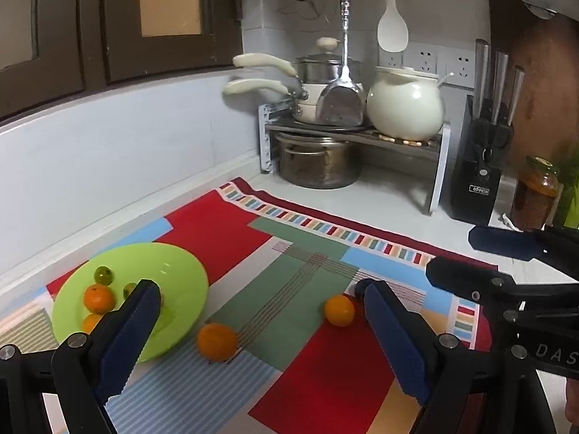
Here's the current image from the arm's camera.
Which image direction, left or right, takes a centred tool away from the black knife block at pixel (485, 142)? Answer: left
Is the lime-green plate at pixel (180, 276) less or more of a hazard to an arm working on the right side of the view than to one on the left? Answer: less
